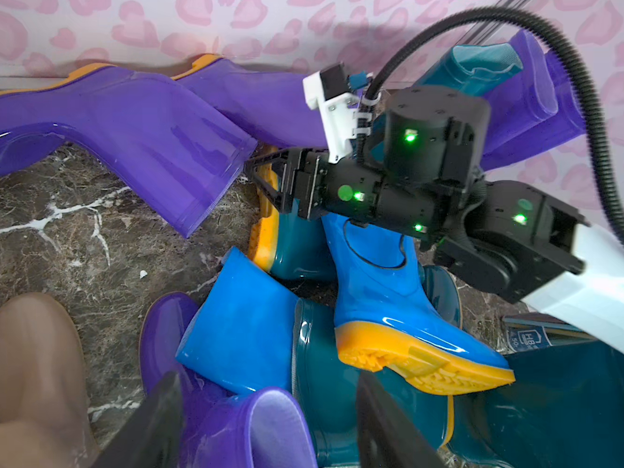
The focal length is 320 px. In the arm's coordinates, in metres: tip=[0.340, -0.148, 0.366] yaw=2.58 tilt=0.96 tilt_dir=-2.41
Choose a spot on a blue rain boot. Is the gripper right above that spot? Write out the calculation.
Blue rain boot: pixel (241, 332)
Spot straight below the gripper: (164, 371)
Gap right in the picture ≈ 0.076 m
Gap up in the picture ≈ 0.038 m
Picture right, in the arm's axes = (cos(yaw), sin(yaw)) = (cos(2.58), sin(2.58)) = (-0.846, 0.533)
Picture up, in the arm's axes = (-sin(yaw), cos(yaw)) = (-0.533, -0.846)
Move = gap right × picture right + gap up × picture up = 0.076 × (-0.846, 0.533) + 0.038 × (-0.533, -0.846) = (-0.085, 0.008) m
Target = tip + move = (0.340, -0.148) + (-0.085, 0.008) = (0.255, -0.140) m
Length of the move = √((-0.085)² + 0.008²) = 0.085 m
Lined up (within 0.02 m)? 0.085 ≥ 0.02, so no
